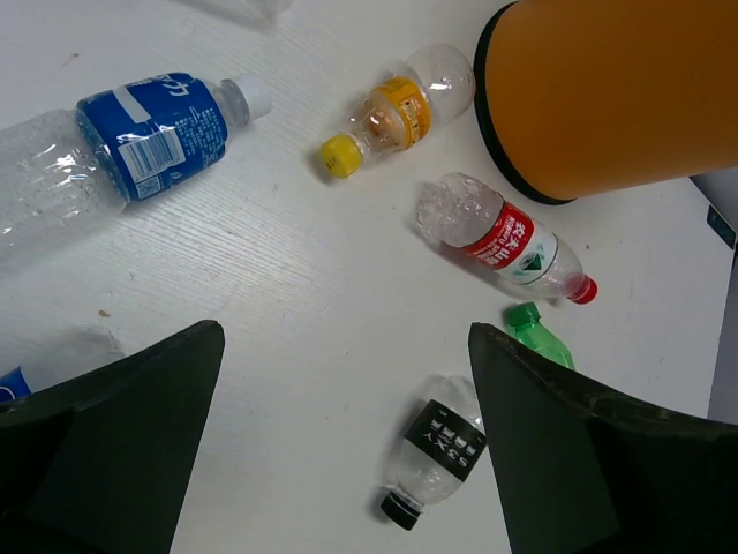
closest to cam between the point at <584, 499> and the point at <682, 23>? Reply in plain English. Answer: The nearer to the camera, of the point at <584, 499> and the point at <682, 23>, is the point at <584, 499>.
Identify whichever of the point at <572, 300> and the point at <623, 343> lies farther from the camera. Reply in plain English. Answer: Of the point at <572, 300> and the point at <623, 343>, the camera is farther from the point at <623, 343>.
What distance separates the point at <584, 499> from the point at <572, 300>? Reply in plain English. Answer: The point at <584, 499> and the point at <572, 300> are 46.7 cm apart.
